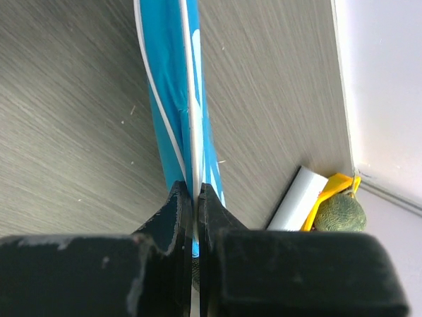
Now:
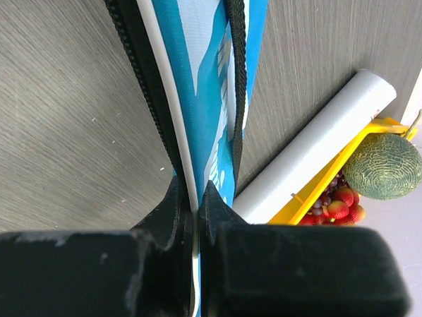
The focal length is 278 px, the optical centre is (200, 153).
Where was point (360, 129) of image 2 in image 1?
[314, 203]
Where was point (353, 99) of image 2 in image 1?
[302, 189]
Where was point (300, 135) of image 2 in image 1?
[276, 217]
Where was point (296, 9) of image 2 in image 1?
[248, 168]
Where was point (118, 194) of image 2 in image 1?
hidden
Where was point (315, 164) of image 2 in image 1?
hidden
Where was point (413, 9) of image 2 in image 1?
[322, 123]
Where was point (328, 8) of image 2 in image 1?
[267, 155]
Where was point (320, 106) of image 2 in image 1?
[283, 194]
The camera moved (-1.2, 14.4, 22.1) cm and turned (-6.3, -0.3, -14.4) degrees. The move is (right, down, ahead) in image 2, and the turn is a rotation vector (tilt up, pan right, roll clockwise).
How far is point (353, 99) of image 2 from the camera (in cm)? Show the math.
Match in image 1: (302, 189)
Lens distortion: small
Corrected for the turn = (302, 189) rotated by (6.3, 0.3, 14.4) degrees = (294, 183)
Disparity in y = 183 - 99 = 84 px
Pixels from centre = 183 - 153 = 30 px
Depth = (focal length · move down - pixels from centre · move ahead) / disparity = (278 · 14.4 - 30 · 22.1) / 84 = (4003.2 - 663) / 84 = 3340.2 / 84 = 39.8 cm
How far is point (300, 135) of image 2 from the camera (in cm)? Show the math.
Match in image 1: (276, 217)
Lens distortion: small
Corrected for the turn = (276, 217) rotated by (6.3, 0.3, 14.4) degrees = (262, 202)
Disparity in y = 202 - 135 = 67 px
Pixels from centre = 202 - 153 = 49 px
Depth = (focal length · move down - pixels from centre · move ahead) / disparity = (278 · 14.4 - 49 · 22.1) / 67 = (4003.2 - 1082.9) / 67 = 2920.3 / 67 = 43.6 cm
